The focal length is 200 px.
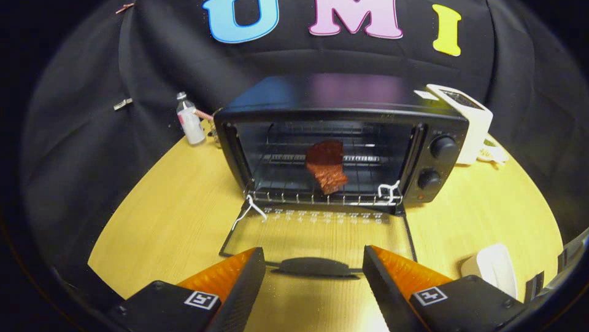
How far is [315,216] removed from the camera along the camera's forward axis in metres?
0.313

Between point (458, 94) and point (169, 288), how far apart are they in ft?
2.099

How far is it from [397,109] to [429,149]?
0.246 feet

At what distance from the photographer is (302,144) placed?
1.279 ft

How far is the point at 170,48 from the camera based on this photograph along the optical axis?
560 mm

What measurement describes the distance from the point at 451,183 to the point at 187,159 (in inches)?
26.37

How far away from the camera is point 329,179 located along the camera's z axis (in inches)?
10.57

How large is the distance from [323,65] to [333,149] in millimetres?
516

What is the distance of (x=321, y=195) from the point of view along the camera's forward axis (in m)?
0.296

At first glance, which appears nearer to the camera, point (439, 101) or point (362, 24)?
point (439, 101)

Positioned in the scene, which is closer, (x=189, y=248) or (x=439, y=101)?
(x=439, y=101)

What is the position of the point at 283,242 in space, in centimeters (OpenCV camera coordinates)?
(-1.8, 12.9, 27.8)

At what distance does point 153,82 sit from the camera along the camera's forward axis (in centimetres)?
63.4

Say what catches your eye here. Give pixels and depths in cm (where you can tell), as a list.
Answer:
- wooden table (169, 216): 34.4 cm
- black toaster oven (341, 142)
- small white bottle (191, 120): 51.2 cm
- wire rack (292, 192)
- white appliance (477, 129): 28.0 cm

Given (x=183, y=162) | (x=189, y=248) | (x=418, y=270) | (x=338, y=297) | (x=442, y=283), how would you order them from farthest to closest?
1. (x=183, y=162)
2. (x=189, y=248)
3. (x=338, y=297)
4. (x=418, y=270)
5. (x=442, y=283)

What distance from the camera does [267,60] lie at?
647mm

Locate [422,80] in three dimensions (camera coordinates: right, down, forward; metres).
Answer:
(0.510, -0.407, 0.625)

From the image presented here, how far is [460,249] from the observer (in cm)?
20.3
